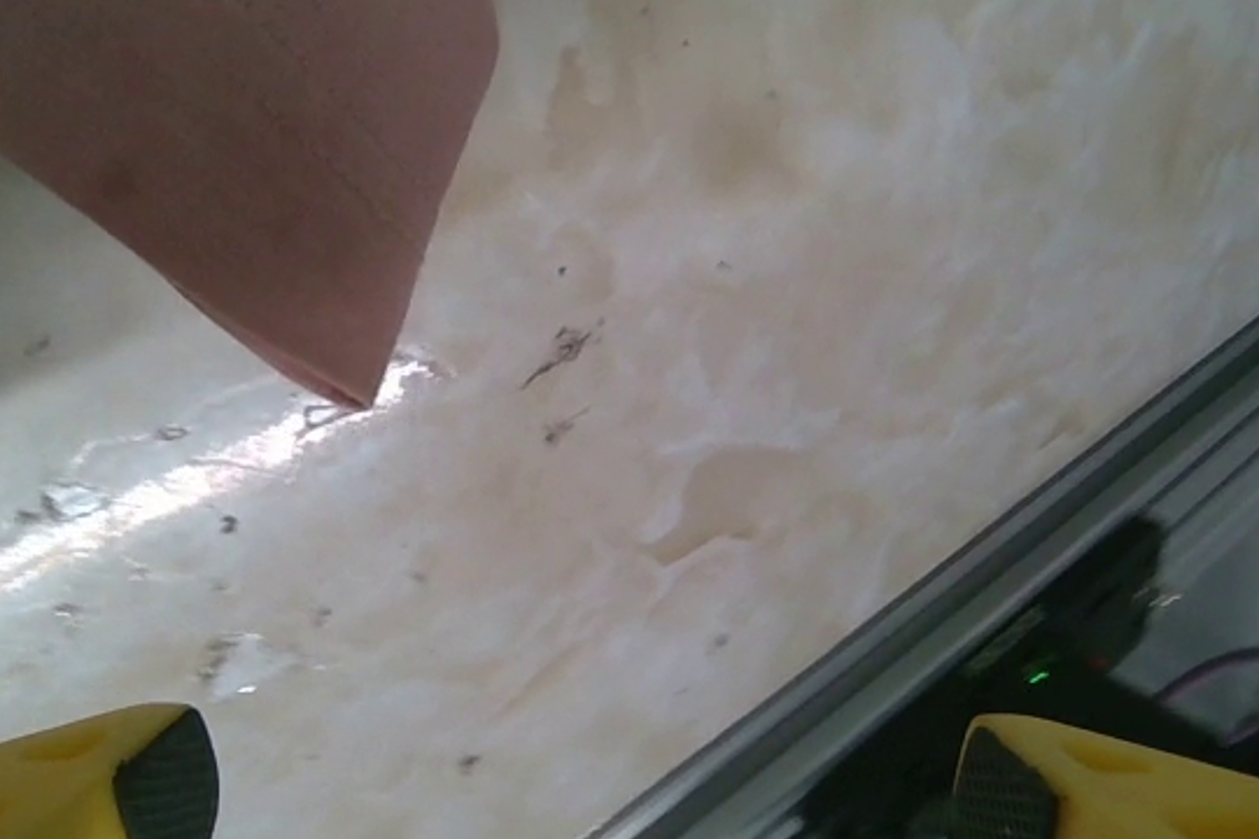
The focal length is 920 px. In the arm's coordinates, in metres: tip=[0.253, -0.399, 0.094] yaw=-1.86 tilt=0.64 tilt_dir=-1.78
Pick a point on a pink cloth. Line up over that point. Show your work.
Pink cloth: at (194, 61)
Going straight down, the gripper lands at: (305, 480)
Gap right in the picture ≈ -0.017 m
Gap up in the picture ≈ 0.065 m
Picture right, in the arm's axes = (cos(yaw), sin(yaw)) = (cos(-1.86), sin(-1.86)) = (-0.285, -0.958)
Picture up, in the arm's axes = (-sin(yaw), cos(yaw)) = (0.958, -0.285)
Move = gap right × picture right + gap up × picture up = -0.017 × (-0.285, -0.958) + 0.065 × (0.958, -0.285) = (0.067, -0.002) m
Goal = tip + move = (0.253, -0.399) + (0.067, -0.002) = (0.320, -0.401) m
Distance to move = √(0.067² + (-0.002)²) = 0.067 m
Lined up to begin with (within 0.02 m)? 0.067 ≥ 0.02, so no
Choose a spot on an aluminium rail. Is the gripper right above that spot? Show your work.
Aluminium rail: at (919, 639)
Going straight down, the gripper lands at: (305, 480)
Gap right in the picture ≈ 0.192 m
Gap up in the picture ≈ -0.115 m
Picture right, in the arm's axes = (cos(yaw), sin(yaw)) = (cos(-1.86), sin(-1.86)) = (-0.285, -0.958)
Picture up, in the arm's axes = (-sin(yaw), cos(yaw)) = (0.958, -0.285)
Move = gap right × picture right + gap up × picture up = 0.192 × (-0.285, -0.958) + (-0.115) × (0.958, -0.285) = (-0.165, -0.151) m
Goal = tip + move = (0.253, -0.399) + (-0.165, -0.151) = (0.088, -0.550) m
Distance to move = √((-0.165)² + (-0.151)²) = 0.224 m
Lined up (within 0.02 m)? 0.224 ≥ 0.02, so no
